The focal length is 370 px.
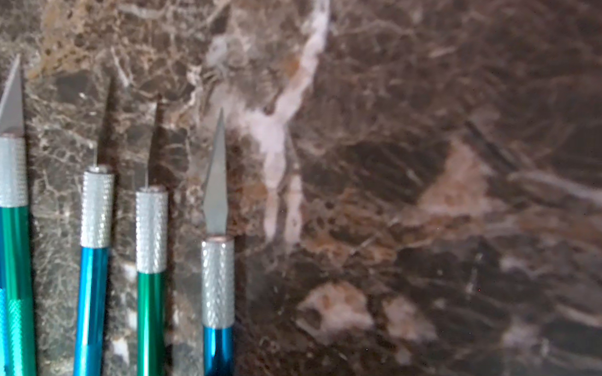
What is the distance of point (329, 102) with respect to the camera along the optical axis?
0.09 metres

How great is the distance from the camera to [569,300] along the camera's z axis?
0.08 meters

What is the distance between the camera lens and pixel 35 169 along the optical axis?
100mm

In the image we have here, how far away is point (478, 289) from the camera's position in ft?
0.28

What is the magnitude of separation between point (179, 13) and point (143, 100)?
23 millimetres

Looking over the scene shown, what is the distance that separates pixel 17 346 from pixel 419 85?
0.13 m

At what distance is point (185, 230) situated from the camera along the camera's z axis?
9.5 centimetres

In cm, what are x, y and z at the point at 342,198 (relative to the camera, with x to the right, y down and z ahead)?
(0.8, 0.2, 8.8)

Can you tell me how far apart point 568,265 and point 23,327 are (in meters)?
0.14

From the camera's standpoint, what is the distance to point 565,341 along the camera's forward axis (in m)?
0.09

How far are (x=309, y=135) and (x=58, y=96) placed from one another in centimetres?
7.5

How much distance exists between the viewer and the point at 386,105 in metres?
0.09

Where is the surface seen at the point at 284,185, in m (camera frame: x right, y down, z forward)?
(-0.005, 0.000, 0.090)

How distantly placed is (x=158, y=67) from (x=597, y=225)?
9.8 cm

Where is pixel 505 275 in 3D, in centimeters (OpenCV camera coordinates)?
(3.9, 1.6, 8.6)

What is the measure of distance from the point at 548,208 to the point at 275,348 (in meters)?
0.06

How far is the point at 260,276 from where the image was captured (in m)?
0.09

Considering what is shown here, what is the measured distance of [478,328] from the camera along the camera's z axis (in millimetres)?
87
